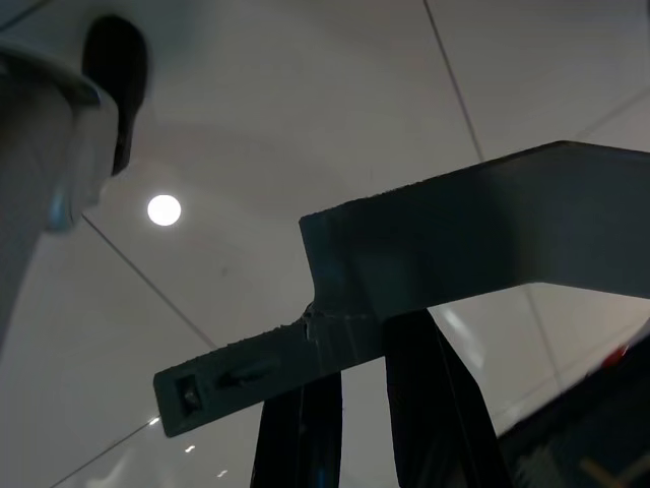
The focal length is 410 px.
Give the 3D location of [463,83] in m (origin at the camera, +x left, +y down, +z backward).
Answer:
(-0.237, -0.264, -0.701)

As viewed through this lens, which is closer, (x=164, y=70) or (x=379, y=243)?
(x=379, y=243)

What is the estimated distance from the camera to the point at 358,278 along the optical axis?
0.285 ft

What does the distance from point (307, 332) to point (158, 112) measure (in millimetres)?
572

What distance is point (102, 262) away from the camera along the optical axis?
627 millimetres

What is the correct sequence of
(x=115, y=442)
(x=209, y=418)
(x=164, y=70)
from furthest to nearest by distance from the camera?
(x=115, y=442), (x=164, y=70), (x=209, y=418)

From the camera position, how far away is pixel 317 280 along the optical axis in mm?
89

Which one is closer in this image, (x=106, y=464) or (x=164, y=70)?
(x=164, y=70)

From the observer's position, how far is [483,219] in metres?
0.088

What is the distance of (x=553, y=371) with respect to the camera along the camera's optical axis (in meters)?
1.051

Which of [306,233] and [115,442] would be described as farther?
[115,442]

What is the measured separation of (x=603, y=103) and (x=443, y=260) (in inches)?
39.49

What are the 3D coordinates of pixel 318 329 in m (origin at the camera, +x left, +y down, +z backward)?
(0.001, 0.018, -0.081)

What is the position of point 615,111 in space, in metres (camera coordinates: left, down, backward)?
(-0.623, -0.271, -0.875)

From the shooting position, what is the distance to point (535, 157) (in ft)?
0.291

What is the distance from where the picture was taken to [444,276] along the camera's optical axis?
0.289 ft

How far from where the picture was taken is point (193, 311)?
2.297 feet

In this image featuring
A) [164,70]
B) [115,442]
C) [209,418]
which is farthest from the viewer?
[115,442]

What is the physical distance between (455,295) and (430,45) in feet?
2.175

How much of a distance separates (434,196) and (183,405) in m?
0.065

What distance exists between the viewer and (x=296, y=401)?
76 millimetres

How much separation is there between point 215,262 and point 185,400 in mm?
625
